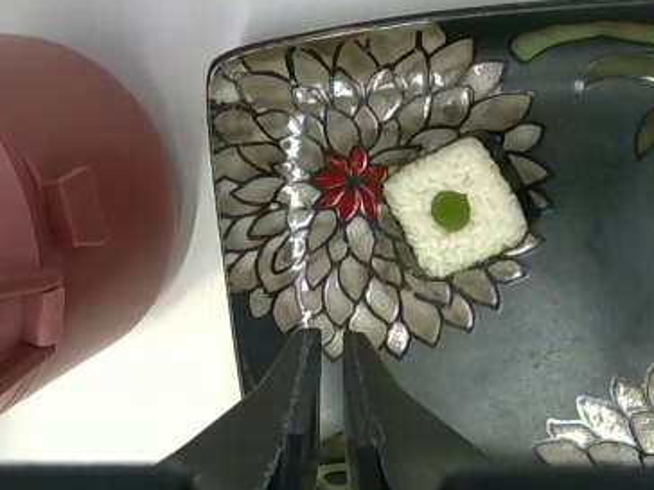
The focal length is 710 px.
Determine the distance from point 220,198 to point 471,65. (in inches)
4.1 inches
Depth estimate for point 347,311, please. (in inches)
11.1 inches
Distance of point 484,15 from the lens, in inches?
8.9 inches
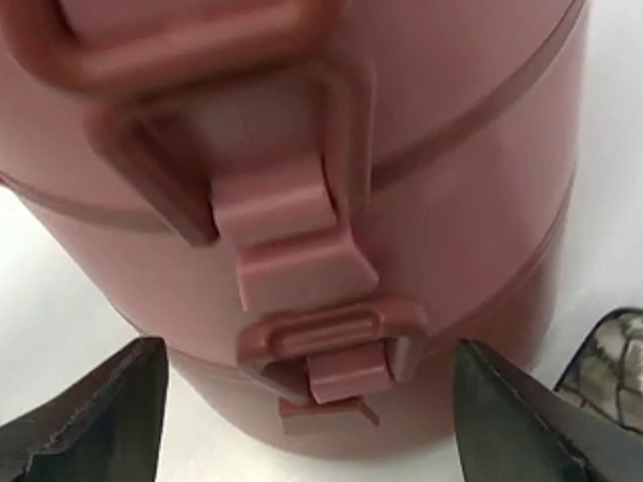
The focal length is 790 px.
Determine the distance from point 545,183 to point 489,203. (in inches)
1.0 inches
Depth estimate for point 388,274, please. (in inches)
6.2 inches
Distance of point 135,468 from the lens, in inches?
4.9 inches
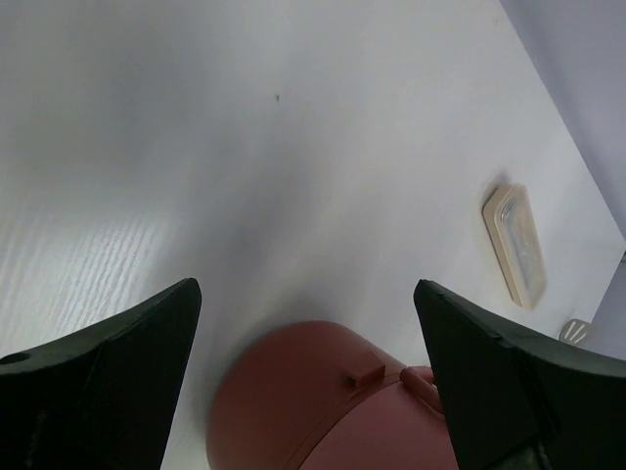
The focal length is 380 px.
Determine the distance from point 58,112 to point 457,16. (in inches)
11.3 inches
Depth estimate for point 58,112, please. (in inches)
6.6 inches
Distance of point 457,16 from the lens, in inches?
11.7 inches
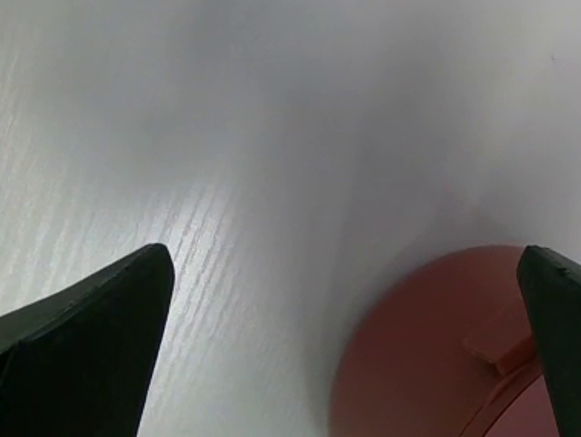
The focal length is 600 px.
Determine the distance from point 300,108 to point 88,103. (in inches)
2.9 inches
Depth estimate for point 88,103, please. (in inches)
8.0 inches
Distance of point 484,94 from the lens, in inches?
9.8 inches
